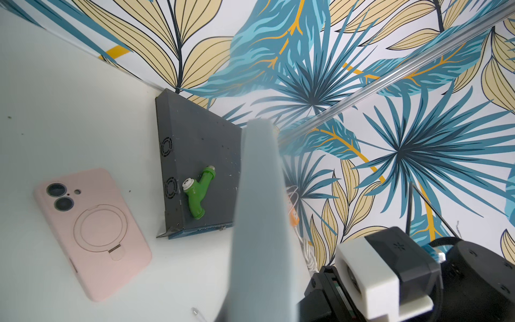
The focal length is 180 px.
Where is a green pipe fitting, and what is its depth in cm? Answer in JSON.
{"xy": [198, 192], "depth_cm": 32.1}
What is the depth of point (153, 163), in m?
0.34
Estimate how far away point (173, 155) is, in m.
0.34
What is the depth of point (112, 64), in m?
0.37
